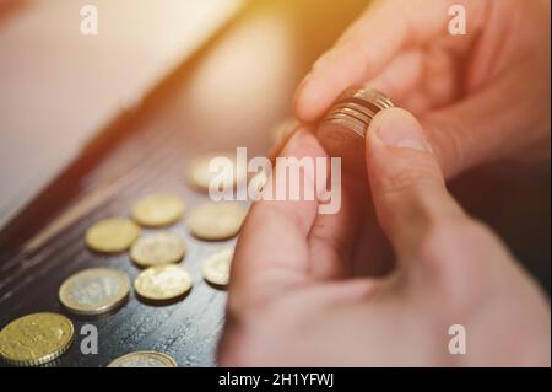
Comparing how far point x=406, y=62 and point x=306, y=95 are from the camera, the farther is point x=406, y=62.
The actual distance between the bi-colored euro coin at x=95, y=291 and point x=306, y=95 is close to 93 mm.
The bi-colored euro coin at x=95, y=291 sits 312 mm from the camera.
Point x=1, y=270 lies at roughly 325 mm from the camera.
The range from the camera to point x=125, y=326 is 304 mm.
Point x=125, y=326 and point x=1, y=270 sit about 52 mm from each other.
